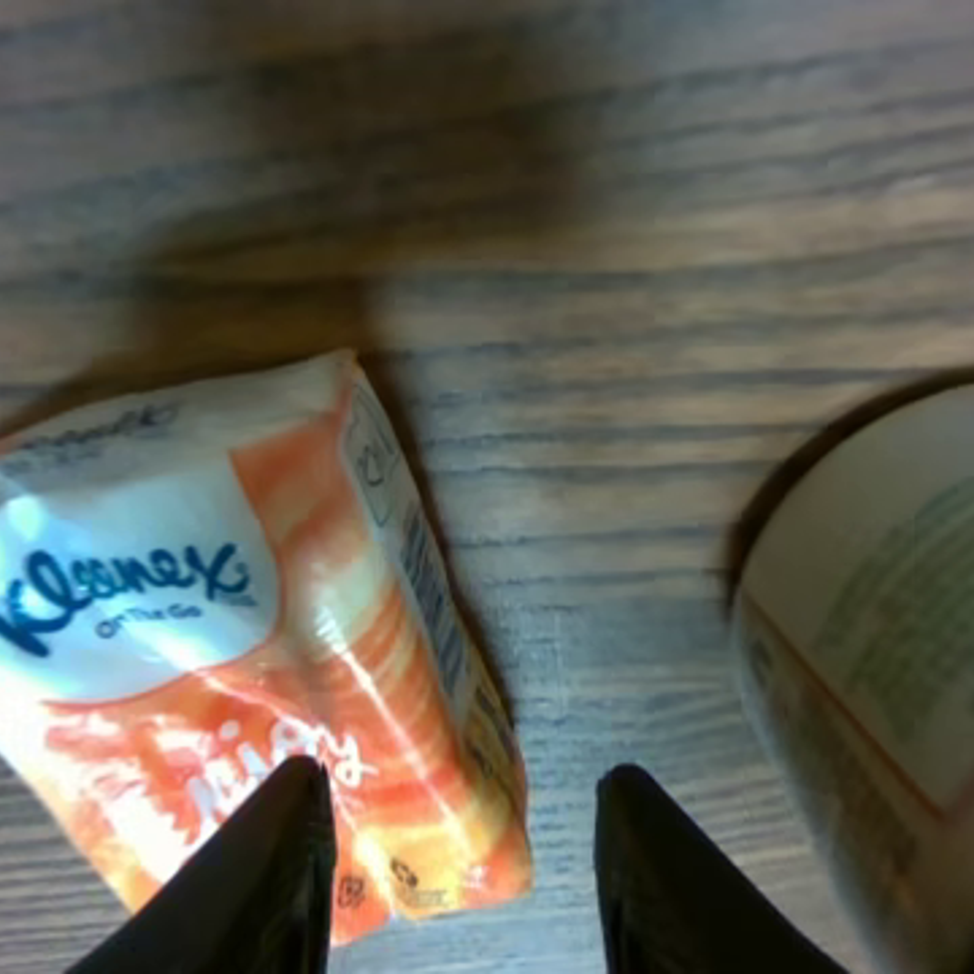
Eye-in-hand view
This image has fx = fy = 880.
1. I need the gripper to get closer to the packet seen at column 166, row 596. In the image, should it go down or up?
Up
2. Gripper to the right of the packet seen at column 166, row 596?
Yes
